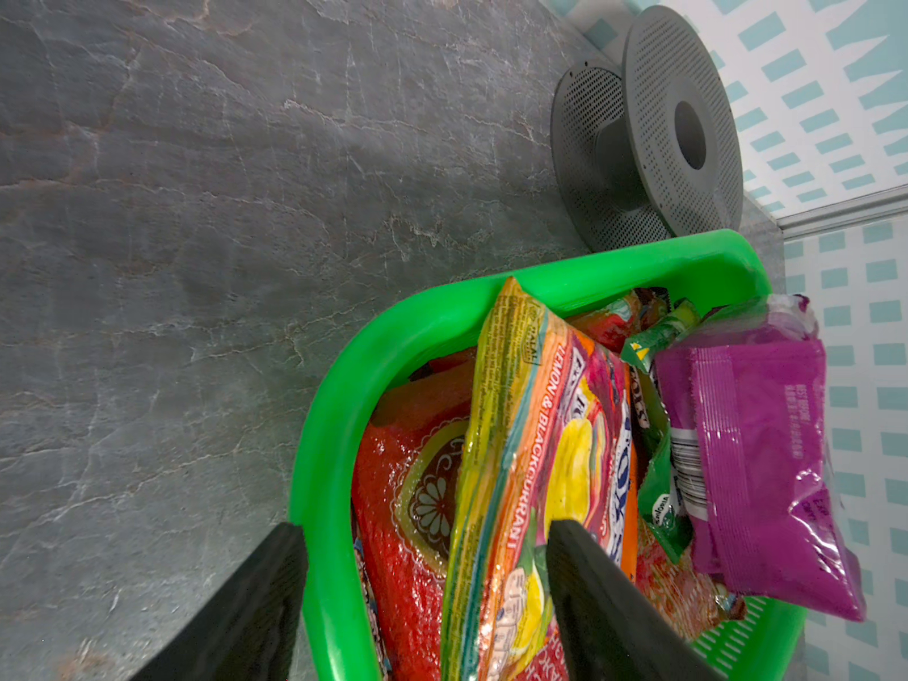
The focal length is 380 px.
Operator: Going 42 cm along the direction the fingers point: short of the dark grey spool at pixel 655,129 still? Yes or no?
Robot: no
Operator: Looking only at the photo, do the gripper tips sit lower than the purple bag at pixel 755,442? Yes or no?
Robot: yes
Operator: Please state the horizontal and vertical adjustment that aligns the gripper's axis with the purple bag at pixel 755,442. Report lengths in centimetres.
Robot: right by 17, then down by 5
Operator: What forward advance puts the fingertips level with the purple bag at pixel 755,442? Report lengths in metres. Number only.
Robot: 0.08
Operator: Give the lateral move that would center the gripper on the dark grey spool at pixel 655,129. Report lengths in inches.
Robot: right by 7
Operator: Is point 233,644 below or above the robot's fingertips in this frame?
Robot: below
